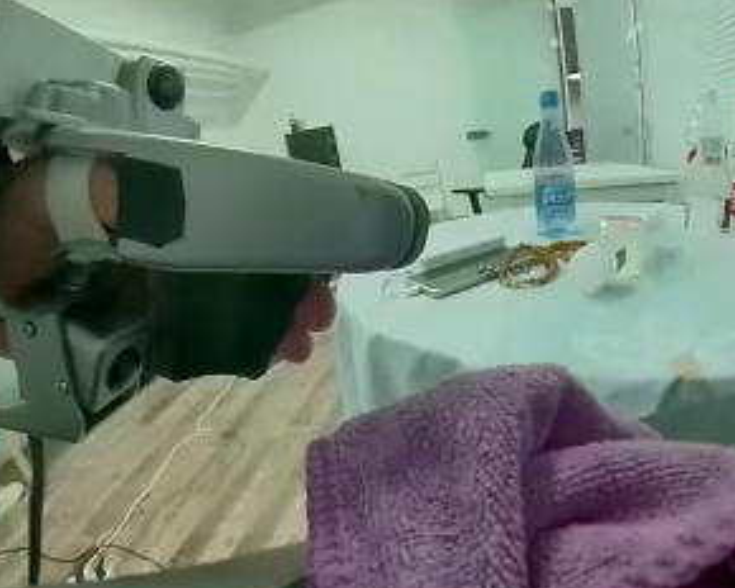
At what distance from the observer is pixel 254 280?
5.23 inches

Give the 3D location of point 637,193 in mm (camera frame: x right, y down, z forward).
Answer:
(740, -305, 893)

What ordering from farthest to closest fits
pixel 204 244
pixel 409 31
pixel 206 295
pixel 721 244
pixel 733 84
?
pixel 409 31 > pixel 733 84 > pixel 721 244 > pixel 206 295 > pixel 204 244

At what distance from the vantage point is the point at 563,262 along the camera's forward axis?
1.423ft

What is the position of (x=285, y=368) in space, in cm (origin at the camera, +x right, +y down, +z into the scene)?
(-43.8, 38.4, 202.8)

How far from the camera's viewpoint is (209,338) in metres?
0.146

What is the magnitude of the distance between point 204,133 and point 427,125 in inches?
85.39

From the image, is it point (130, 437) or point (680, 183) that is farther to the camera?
point (130, 437)

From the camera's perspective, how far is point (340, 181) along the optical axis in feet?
0.311

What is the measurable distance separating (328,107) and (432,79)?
41.14 inches

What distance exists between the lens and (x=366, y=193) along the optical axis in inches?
3.83

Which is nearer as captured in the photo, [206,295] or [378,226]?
[378,226]

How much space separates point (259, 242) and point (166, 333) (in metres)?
0.083

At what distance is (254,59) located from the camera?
3771mm

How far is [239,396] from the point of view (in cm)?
184.3

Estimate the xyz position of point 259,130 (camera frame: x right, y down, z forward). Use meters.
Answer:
(-1.170, -1.703, 4.015)

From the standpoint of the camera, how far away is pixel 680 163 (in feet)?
3.222

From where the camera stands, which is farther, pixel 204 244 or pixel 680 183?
pixel 680 183

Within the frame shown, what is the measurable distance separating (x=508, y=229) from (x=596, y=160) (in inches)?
75.98

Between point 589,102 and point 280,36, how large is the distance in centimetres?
306.8

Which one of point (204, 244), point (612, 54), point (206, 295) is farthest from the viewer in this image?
point (612, 54)

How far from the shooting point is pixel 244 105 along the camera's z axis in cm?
397.5

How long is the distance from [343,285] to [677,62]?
1.302 m
